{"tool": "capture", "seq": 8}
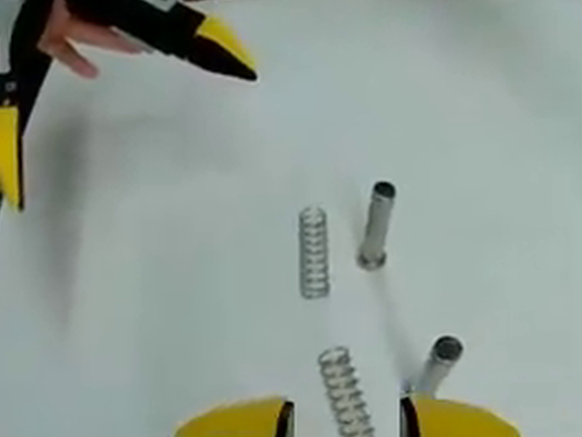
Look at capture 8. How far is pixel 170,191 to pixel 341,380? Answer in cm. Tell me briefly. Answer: approx 16.3 centimeters
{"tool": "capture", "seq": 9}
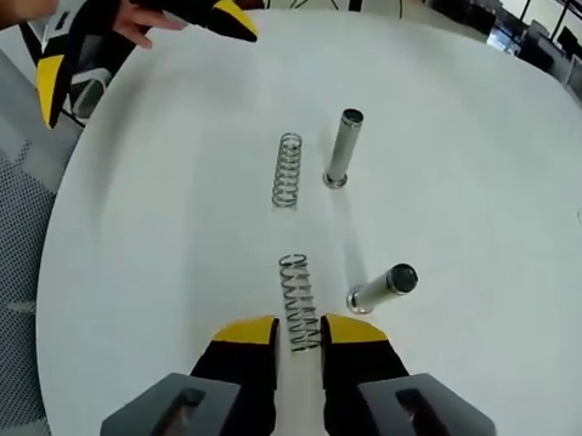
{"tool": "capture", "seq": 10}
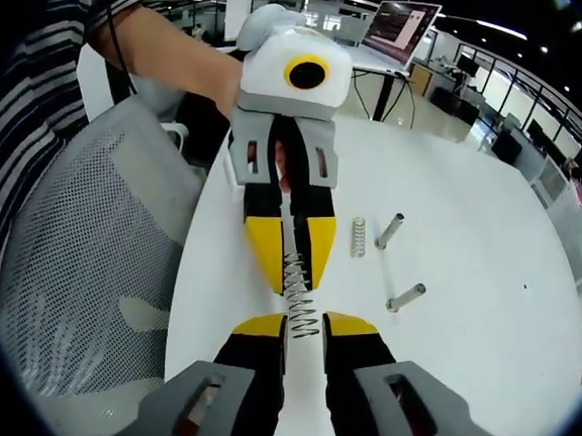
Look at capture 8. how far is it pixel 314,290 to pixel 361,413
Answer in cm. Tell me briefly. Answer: Best guess: 7.1 centimeters.
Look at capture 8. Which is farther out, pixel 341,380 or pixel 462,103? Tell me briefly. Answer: The more distant is pixel 462,103.
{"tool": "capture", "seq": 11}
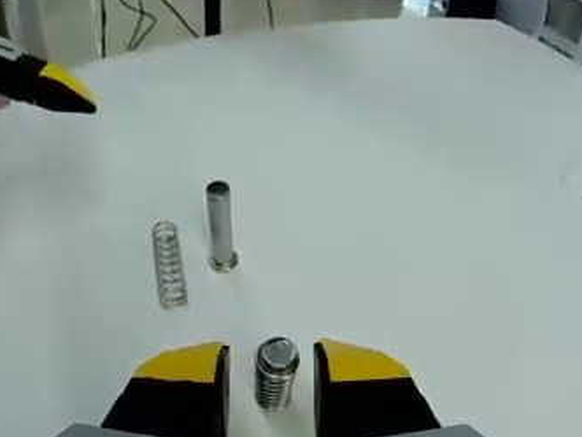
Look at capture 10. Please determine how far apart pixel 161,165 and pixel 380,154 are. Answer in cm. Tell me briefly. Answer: About 38.4 centimeters.
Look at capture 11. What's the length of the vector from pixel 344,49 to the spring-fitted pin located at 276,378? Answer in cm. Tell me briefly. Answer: Around 47.1 centimeters.
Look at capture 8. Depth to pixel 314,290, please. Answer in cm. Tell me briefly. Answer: 24.6 centimeters or so.
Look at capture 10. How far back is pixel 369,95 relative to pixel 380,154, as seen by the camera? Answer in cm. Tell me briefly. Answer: Something like 230.2 centimeters.
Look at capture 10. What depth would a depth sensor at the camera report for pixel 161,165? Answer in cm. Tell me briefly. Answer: Depth: 22.7 centimeters.
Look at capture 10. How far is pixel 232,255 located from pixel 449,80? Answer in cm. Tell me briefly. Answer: I get 523.1 centimeters.
